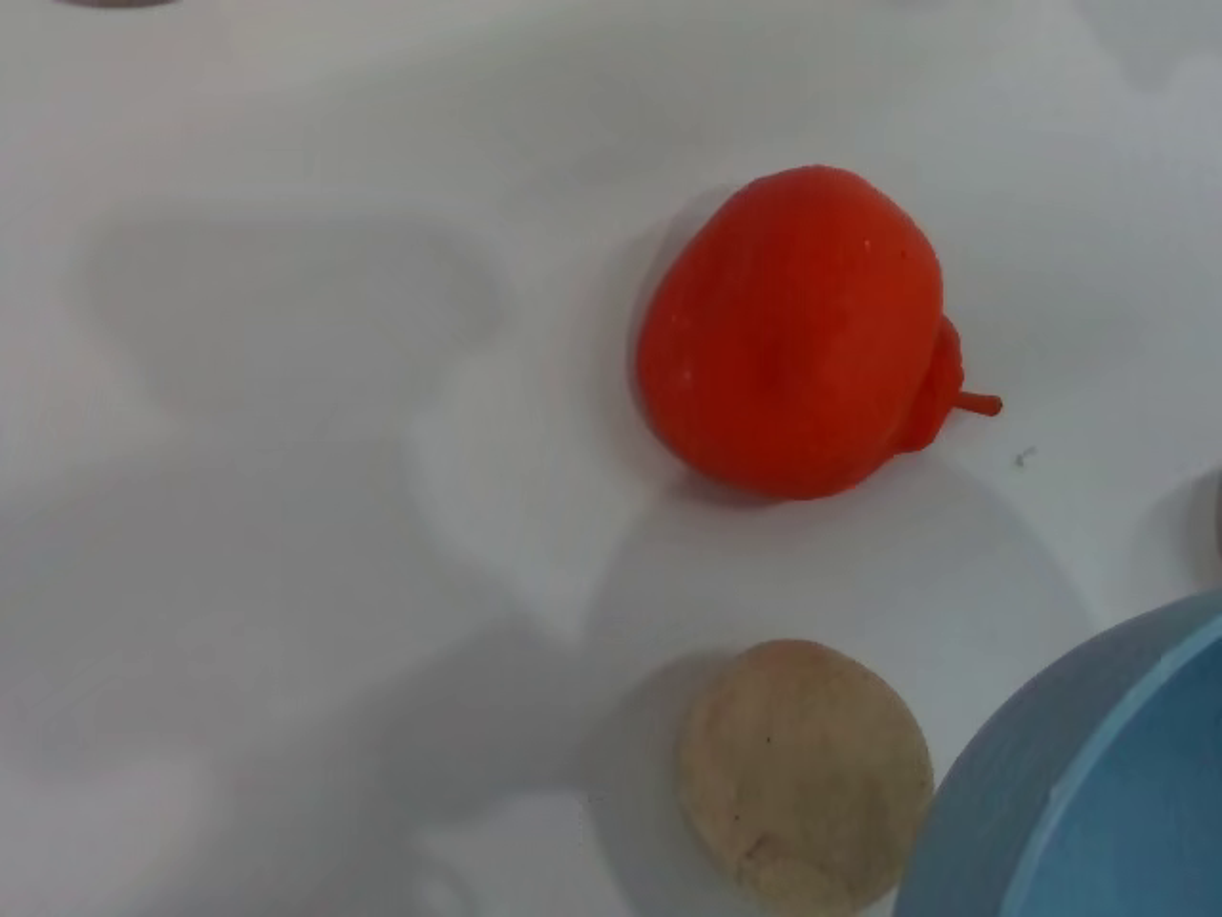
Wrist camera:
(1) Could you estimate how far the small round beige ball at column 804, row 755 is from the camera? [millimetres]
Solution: From where the picture was taken, the small round beige ball at column 804, row 755 is about 263 mm away.
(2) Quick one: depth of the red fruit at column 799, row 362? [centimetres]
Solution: The distance between the lens and the red fruit at column 799, row 362 is 27.0 cm.
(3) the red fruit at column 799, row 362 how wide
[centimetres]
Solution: The width of the red fruit at column 799, row 362 is 8.0 cm.
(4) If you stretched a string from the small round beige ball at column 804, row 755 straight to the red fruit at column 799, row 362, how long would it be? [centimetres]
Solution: A straight line from the small round beige ball at column 804, row 755 to the red fruit at column 799, row 362 would be 9.0 cm long.
